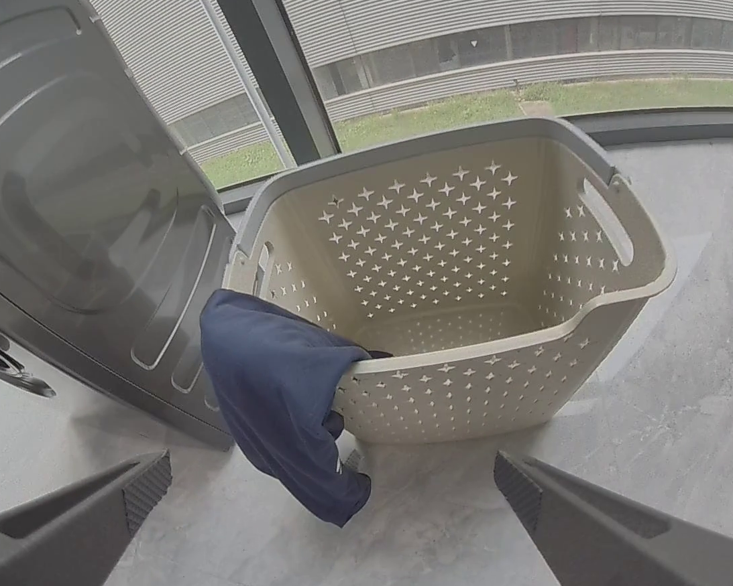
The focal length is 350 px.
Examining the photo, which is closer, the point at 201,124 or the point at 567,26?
the point at 567,26

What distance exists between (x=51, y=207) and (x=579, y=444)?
73.5 cm

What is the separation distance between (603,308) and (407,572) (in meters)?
0.430

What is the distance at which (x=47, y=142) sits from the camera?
0.263m

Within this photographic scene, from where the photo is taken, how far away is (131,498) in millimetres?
72

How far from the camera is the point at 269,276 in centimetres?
38.9

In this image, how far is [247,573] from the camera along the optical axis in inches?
17.20

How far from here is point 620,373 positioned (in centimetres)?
48.5

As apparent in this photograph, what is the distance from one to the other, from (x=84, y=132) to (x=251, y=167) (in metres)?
0.690

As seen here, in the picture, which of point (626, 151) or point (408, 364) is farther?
point (626, 151)

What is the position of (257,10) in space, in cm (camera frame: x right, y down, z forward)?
(-19.0, -52.9, 51.0)

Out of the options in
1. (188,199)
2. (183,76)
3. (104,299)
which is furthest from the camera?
(183,76)

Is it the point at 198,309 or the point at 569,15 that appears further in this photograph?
the point at 569,15

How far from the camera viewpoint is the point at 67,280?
29.3 centimetres

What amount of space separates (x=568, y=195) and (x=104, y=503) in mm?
449

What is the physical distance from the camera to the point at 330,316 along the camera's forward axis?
1.822 ft

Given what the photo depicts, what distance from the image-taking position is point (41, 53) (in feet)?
0.776

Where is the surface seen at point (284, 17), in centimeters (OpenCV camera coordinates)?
(-16.6, -61.2, 62.5)

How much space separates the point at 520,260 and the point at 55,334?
1.972 feet

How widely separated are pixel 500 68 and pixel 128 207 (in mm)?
856

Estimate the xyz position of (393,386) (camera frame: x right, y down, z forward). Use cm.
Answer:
(2.4, 7.7, 28.7)

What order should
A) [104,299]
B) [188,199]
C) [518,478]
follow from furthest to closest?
[188,199] > [104,299] > [518,478]

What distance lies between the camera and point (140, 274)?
0.398 metres
